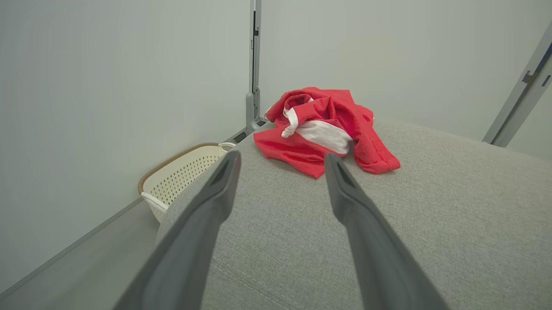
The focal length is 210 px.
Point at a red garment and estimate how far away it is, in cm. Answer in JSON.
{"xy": [321, 121], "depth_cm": 29.8}
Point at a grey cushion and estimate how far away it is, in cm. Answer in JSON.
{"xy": [462, 201], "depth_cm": 27.5}
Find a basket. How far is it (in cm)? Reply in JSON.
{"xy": [165, 181], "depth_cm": 64.0}
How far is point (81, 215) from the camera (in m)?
0.467
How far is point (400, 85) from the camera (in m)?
0.788
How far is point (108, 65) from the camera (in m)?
0.432
